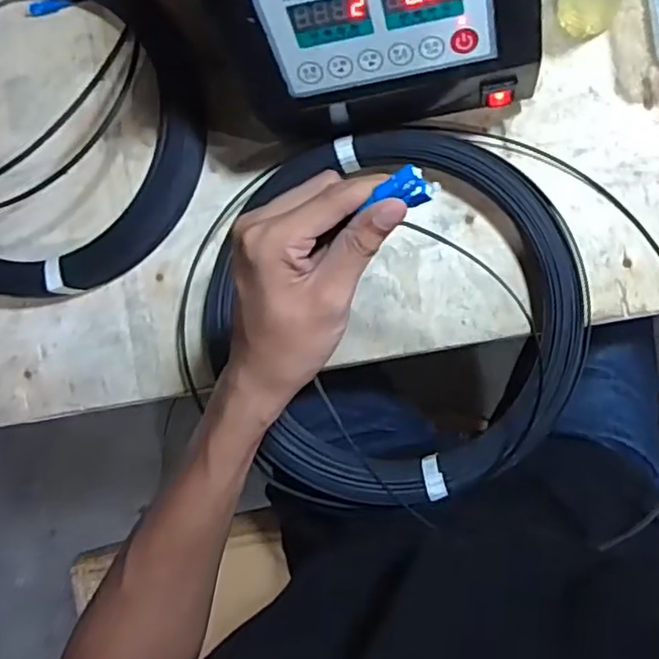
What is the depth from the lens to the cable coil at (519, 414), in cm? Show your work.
Opposite edges: (202, 312), (589, 314)
Physical span parallel to the image plane ≈ 33.1 cm
Span in the image = √((589 − 202)² + (314 − 312)²) = 387 px
Focal length ≈ 640 px
Depth = focal length × physical span ÷ span in the image = 640 × 33.1 ÷ 387 = 54.7 cm
